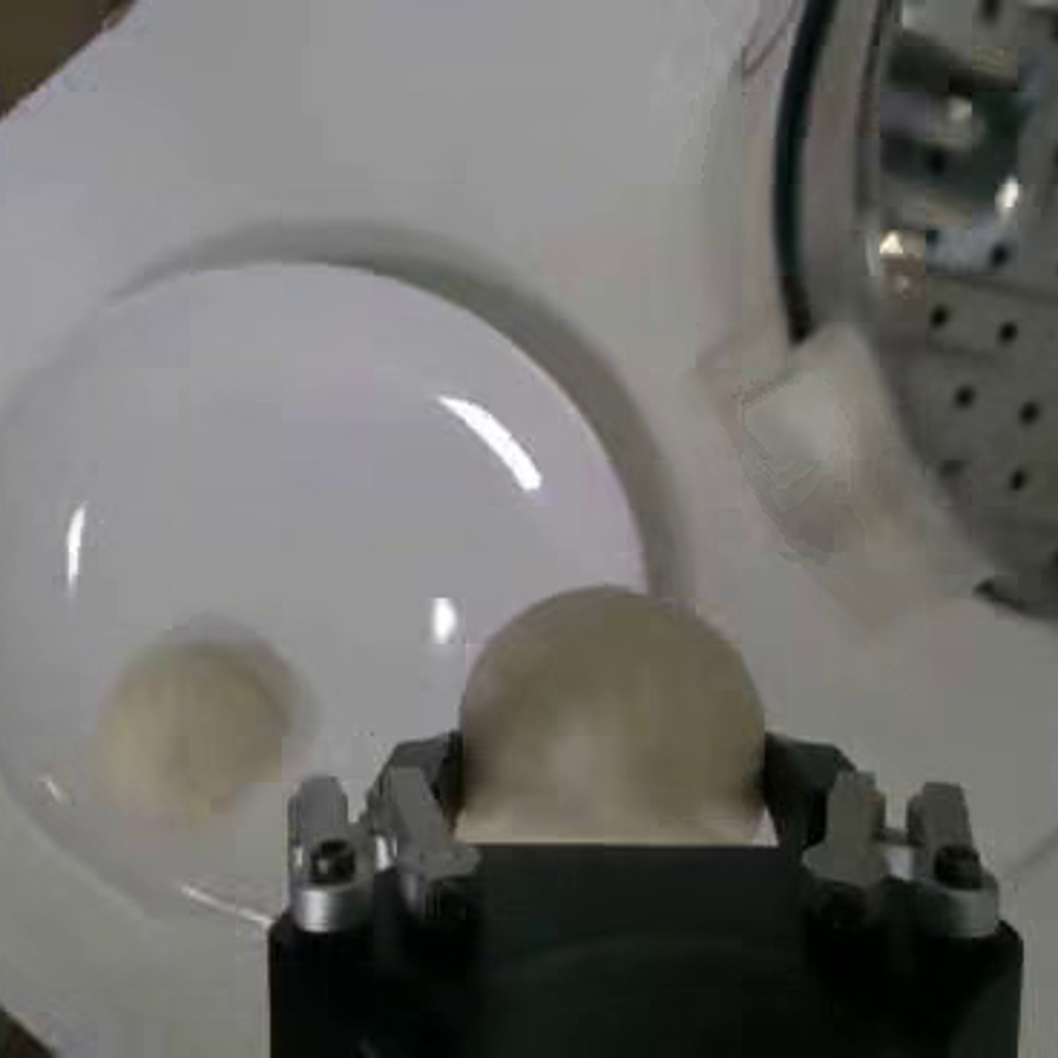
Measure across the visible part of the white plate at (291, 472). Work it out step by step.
Physical size ≈ 31.0 cm
Edges: (4, 772), (500, 335)
Size in the image = √((500 - 4)² + (772 - 335)²) = 661 px
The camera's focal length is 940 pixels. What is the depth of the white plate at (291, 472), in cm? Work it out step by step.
Distance from the camera = focal length × physical size / size in the image = 940 × 31.0 / 661 = 44.1 cm
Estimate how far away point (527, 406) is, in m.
0.421
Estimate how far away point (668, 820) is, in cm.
21.8
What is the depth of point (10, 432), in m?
0.404
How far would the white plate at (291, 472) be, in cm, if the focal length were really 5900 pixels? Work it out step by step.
Distance from the camera = focal length × physical size / size in the image = 5900 × 31.0 / 661 = 276.7 cm
